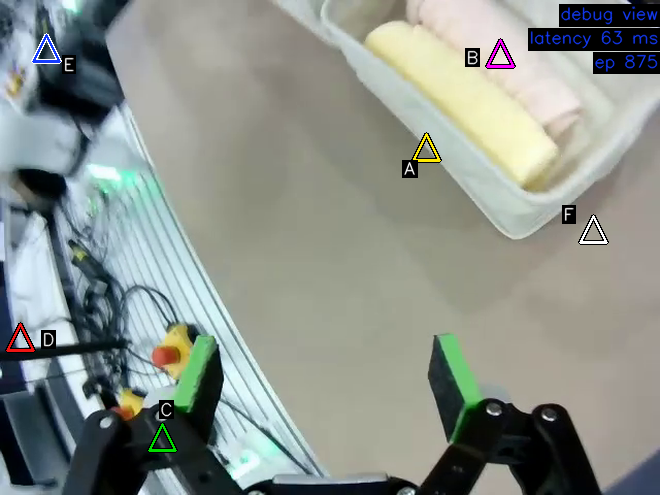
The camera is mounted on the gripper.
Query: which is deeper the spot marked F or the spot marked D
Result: spot marked D
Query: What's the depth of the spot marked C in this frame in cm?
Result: 8.1
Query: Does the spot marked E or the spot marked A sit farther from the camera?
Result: spot marked E
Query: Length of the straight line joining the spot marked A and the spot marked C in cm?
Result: 36.6
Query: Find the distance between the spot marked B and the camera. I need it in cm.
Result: 28.1
